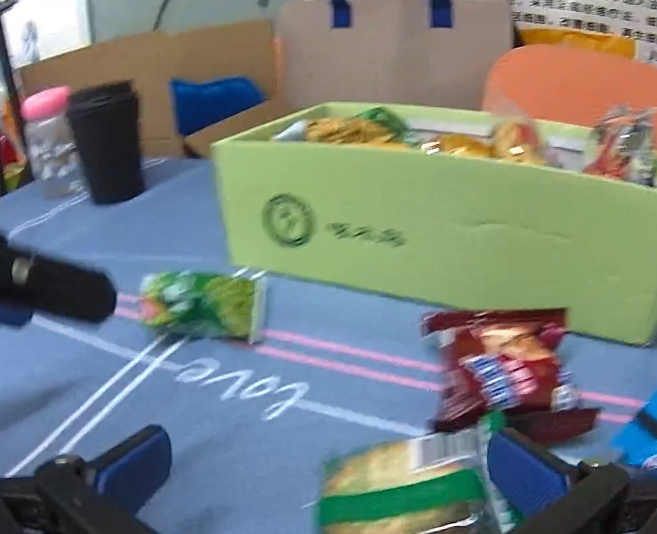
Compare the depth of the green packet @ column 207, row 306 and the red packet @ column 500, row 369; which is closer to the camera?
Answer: It's the red packet.
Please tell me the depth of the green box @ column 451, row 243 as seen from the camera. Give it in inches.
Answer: 10 in, roughly.
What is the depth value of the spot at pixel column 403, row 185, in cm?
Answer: It's roughly 26 cm from the lens.
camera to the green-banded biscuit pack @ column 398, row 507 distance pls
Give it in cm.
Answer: It's roughly 13 cm from the lens.
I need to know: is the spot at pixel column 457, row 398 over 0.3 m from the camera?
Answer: no
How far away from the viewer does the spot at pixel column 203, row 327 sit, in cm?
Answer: Roughly 26 cm from the viewpoint.
